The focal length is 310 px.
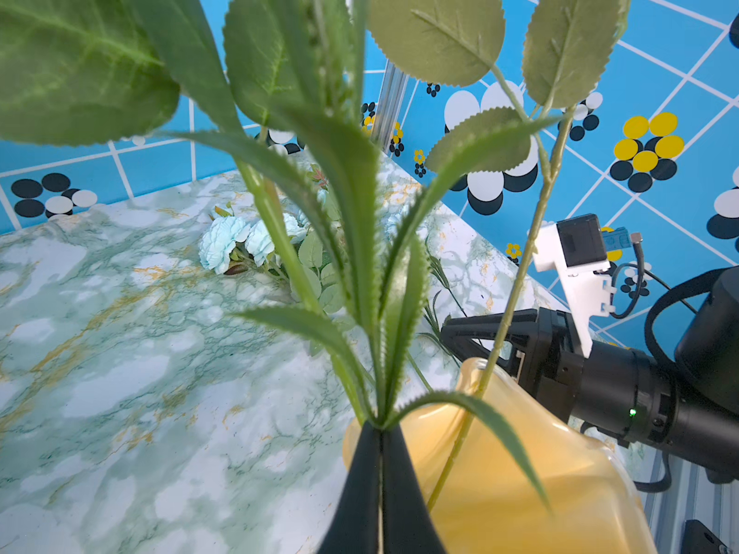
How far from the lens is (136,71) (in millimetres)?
66

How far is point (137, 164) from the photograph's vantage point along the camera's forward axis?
16.93 inches

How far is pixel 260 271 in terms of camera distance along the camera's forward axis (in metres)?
0.433

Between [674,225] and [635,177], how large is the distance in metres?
0.085

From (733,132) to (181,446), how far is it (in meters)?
0.704

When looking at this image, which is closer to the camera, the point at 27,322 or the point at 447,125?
the point at 27,322

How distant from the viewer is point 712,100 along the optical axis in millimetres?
364

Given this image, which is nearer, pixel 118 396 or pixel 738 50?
pixel 118 396

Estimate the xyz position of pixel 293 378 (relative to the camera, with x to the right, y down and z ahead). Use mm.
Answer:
(-85, 107, 362)

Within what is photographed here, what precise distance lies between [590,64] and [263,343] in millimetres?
368

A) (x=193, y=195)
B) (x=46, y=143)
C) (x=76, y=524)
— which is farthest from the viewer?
(x=193, y=195)

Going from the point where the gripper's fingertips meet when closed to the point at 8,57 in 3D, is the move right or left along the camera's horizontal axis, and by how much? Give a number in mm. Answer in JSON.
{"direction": "left", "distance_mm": 68}

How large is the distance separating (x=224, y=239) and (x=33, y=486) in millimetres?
254

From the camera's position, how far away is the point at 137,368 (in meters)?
0.330

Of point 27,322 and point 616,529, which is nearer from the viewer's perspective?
point 616,529

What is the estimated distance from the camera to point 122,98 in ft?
0.219

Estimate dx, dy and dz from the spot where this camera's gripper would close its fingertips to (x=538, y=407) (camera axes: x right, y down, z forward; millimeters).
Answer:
(84, 16, 61)

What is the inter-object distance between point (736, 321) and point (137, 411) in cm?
45.5

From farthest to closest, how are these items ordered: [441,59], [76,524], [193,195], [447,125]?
[447,125] > [193,195] > [76,524] > [441,59]

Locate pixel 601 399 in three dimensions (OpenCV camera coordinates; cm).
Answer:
(15.8, 7.8, 21.4)

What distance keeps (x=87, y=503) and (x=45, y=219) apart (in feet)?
1.086

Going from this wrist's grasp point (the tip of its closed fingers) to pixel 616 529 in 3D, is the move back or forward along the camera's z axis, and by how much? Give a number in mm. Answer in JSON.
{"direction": "forward", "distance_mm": 47}

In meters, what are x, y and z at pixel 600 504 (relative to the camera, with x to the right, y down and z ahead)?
(0.111, 0.102, 0.152)

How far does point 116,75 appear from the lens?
6.5 cm

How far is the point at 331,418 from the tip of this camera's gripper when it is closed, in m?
0.272

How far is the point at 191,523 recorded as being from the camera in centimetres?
27.5

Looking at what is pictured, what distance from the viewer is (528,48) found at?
0.120 metres
